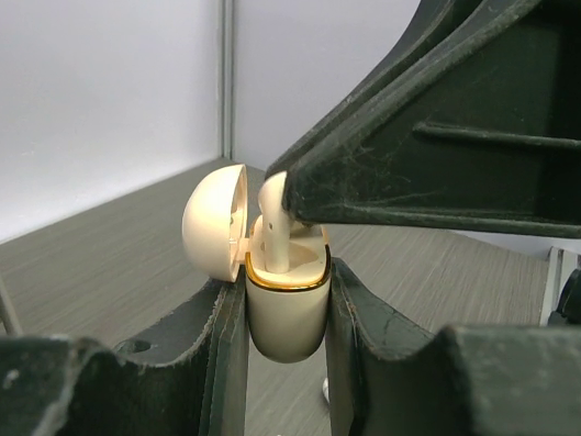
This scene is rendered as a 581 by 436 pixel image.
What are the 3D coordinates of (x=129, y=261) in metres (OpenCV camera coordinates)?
(-0.230, 0.063, 0.617)

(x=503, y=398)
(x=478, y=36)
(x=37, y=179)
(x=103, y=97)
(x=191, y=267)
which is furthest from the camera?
(x=103, y=97)

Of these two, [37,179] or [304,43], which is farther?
[304,43]

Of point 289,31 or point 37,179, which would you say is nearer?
point 37,179

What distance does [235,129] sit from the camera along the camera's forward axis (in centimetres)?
101.8

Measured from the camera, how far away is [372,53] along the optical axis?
77.4 cm

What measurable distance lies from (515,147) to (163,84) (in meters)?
0.827

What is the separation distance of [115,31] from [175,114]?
0.680ft

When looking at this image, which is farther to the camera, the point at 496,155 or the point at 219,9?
the point at 219,9

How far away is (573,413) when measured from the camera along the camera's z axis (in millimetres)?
30

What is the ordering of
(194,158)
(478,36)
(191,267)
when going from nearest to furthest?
(478,36)
(191,267)
(194,158)

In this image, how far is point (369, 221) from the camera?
4.04 inches

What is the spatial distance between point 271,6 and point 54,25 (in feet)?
1.334

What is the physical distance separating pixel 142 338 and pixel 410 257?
0.645 m

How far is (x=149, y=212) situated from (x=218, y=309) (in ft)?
2.279

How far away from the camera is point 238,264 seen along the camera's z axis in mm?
117

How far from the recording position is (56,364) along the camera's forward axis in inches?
1.36

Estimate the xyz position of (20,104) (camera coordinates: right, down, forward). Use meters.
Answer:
(-0.395, -0.166, 0.630)

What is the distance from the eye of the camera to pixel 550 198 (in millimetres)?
115

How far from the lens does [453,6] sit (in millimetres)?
124

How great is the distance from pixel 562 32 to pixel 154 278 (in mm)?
557

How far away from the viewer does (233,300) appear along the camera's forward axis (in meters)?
0.103

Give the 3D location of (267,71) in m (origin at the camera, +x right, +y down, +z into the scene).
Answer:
(-0.049, -0.310, 0.913)
